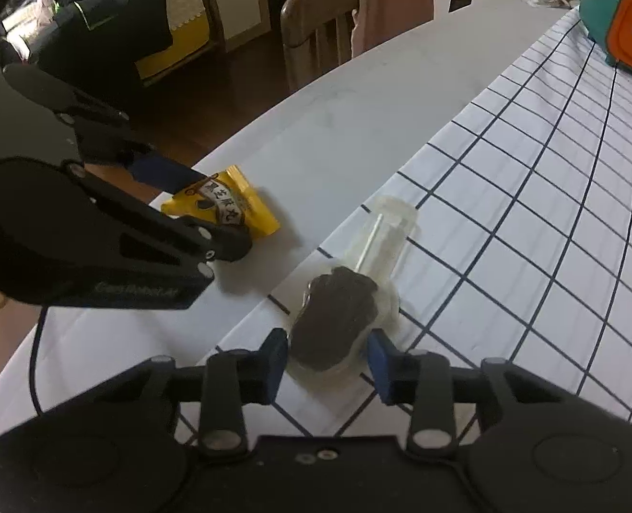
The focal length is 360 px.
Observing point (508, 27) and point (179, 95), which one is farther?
point (179, 95)

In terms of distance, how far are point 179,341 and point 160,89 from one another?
1813 millimetres

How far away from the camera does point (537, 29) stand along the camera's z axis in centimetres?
36.9

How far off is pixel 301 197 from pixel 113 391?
170mm

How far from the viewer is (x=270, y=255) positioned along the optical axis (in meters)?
0.201

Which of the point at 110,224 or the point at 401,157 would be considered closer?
the point at 110,224

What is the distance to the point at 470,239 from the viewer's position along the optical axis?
0.653 feet

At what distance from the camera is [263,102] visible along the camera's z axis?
1.497 m

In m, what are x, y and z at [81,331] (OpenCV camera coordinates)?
(-0.145, 0.046, 0.182)

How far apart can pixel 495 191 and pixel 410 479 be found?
0.215 metres

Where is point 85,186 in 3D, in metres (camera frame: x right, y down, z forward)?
(-0.078, -0.023, 0.100)

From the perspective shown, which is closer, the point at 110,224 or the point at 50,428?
the point at 50,428

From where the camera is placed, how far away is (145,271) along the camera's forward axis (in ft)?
0.324

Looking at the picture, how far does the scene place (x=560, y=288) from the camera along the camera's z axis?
7.03 inches

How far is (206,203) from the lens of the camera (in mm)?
190

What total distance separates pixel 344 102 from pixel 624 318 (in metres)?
0.264

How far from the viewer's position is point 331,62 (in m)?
0.521

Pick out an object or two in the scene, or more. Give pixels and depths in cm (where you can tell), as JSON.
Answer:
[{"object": "tabletop", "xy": [360, 119], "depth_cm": 25.8}, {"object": "clear wrapper", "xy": [336, 316]}, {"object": "checked cloth", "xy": [552, 215], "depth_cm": 20.5}]
